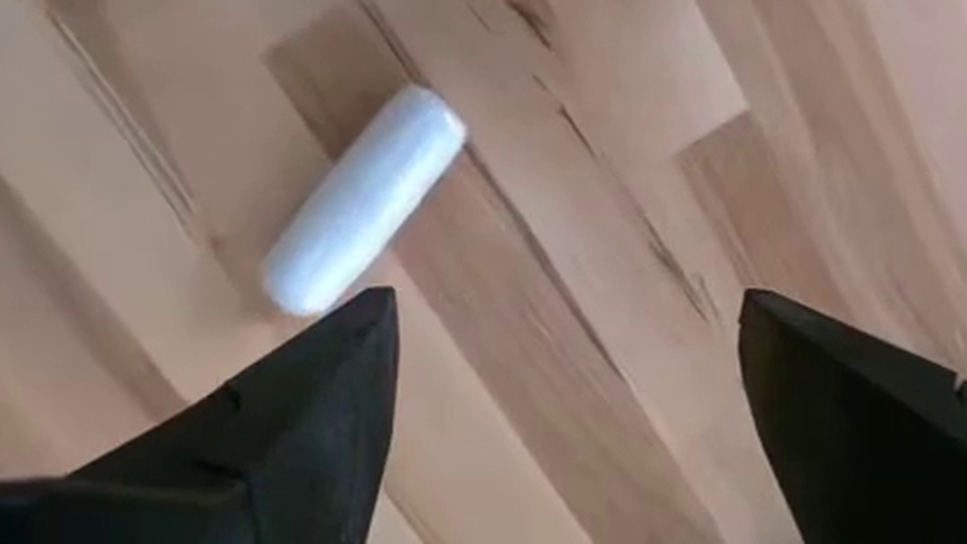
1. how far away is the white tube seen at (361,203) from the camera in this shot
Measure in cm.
23.0
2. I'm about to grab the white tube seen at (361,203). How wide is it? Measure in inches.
1.1
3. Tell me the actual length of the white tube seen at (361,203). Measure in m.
0.081
